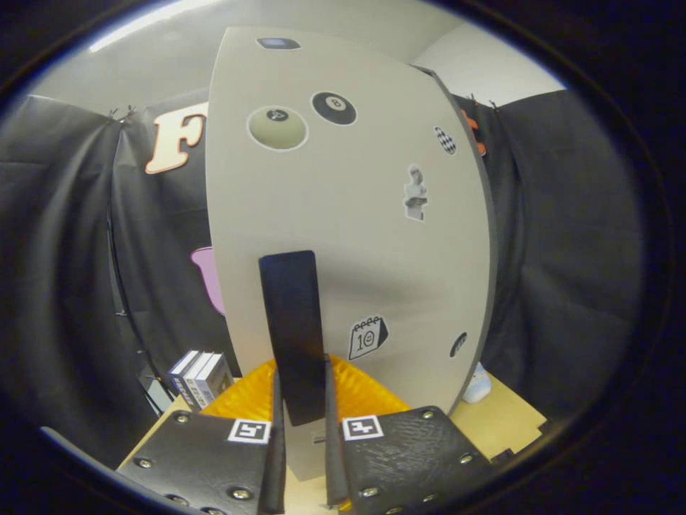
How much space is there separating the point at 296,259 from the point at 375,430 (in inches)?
3.86

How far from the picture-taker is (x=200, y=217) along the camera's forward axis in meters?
0.56

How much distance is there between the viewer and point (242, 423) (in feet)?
0.19

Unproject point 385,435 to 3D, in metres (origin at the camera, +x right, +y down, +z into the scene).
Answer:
(0.018, 0.068, 0.056)

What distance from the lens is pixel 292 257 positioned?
11.9cm

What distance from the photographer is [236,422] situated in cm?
5.8

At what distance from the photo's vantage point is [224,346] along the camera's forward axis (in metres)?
0.61

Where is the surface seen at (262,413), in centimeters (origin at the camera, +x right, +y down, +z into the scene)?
(-3.0, 7.4, 7.2)

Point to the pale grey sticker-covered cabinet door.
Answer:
(344, 214)

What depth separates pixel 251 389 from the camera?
0.09 meters

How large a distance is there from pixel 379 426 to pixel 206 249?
0.65 metres

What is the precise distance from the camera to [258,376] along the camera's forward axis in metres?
0.11

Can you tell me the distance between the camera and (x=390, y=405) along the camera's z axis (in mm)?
83
